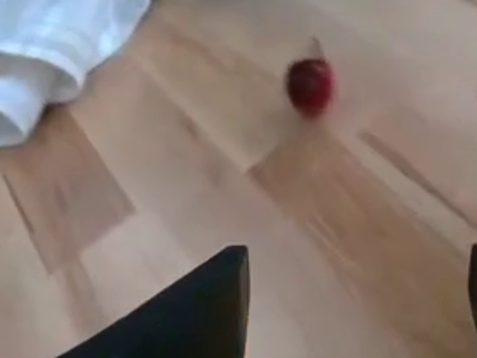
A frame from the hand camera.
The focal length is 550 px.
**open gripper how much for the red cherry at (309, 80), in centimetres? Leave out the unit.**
1.9

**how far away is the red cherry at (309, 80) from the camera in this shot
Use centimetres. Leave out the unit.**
23.0

